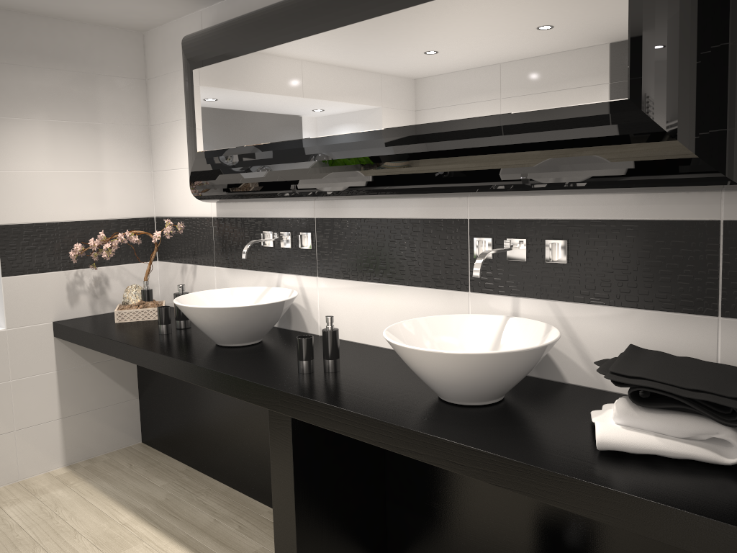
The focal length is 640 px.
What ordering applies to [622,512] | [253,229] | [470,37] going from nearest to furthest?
[622,512]
[470,37]
[253,229]

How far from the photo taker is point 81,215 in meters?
3.67

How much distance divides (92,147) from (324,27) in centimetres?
191

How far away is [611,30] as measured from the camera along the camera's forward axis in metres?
1.70

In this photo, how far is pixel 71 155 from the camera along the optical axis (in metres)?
3.61

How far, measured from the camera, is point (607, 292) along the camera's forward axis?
2046mm

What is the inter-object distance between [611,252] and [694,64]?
631 millimetres

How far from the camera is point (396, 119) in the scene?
7.36ft

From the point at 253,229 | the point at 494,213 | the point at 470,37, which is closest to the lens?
the point at 470,37

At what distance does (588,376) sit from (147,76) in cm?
314

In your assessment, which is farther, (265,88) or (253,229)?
(253,229)

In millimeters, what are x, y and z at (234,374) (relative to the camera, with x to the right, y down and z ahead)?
(-505, 448, 2399)

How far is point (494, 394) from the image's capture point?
194cm

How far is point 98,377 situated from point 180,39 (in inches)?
79.9

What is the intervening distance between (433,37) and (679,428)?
4.51 ft

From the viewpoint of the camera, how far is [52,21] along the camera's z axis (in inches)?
138

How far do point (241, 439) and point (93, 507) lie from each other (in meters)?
0.79

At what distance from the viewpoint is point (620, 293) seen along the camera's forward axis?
202 centimetres

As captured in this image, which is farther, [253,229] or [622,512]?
[253,229]

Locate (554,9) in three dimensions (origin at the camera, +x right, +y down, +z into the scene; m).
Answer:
(0.53, -0.70, 1.81)

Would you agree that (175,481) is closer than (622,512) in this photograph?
No

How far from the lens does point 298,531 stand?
222cm

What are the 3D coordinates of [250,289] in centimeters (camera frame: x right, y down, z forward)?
(-59, 17, 319)
